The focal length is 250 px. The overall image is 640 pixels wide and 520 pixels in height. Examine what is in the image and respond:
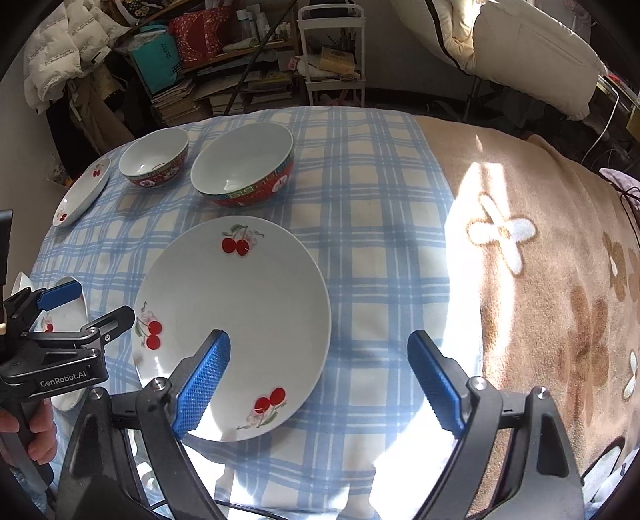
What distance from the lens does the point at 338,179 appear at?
245 mm

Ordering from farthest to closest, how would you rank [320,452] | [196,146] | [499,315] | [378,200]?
[196,146]
[378,200]
[499,315]
[320,452]

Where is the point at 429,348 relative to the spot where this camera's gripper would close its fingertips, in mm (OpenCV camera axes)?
(45, -2, -38)

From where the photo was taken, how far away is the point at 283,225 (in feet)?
0.76

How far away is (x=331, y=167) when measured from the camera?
257mm

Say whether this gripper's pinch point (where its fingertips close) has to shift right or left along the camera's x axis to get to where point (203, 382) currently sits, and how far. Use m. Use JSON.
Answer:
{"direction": "left", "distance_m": 0.046}

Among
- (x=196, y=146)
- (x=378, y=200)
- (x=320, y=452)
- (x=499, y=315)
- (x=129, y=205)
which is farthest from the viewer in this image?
(x=196, y=146)

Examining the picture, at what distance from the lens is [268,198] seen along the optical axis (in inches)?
9.01

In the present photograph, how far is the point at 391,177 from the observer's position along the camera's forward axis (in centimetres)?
24.1

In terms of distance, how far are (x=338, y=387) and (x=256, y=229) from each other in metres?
0.14

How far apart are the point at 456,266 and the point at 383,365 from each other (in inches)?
4.17

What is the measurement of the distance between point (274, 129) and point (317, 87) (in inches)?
23.61

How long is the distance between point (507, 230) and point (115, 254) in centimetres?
46.5

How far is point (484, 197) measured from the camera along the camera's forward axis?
22.6 cm

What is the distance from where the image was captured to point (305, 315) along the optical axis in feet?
0.61

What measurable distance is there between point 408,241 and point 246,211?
0.542 ft

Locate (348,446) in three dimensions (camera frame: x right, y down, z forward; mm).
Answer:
(20, 128, 140)

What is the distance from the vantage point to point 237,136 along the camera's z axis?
0.25 meters

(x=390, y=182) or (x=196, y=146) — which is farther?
(x=196, y=146)

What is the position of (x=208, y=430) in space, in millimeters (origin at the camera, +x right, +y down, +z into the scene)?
(-84, 125, 142)

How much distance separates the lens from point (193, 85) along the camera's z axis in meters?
0.74

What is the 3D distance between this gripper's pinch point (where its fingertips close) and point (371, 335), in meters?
0.06

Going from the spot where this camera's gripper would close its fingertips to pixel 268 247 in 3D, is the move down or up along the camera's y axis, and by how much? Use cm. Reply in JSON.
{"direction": "up", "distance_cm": 5.2}

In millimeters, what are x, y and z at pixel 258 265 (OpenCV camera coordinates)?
(-54, -1, 215)

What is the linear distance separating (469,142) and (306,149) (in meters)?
0.24

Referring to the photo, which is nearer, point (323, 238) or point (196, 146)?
point (323, 238)

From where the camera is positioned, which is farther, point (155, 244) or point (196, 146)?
point (196, 146)
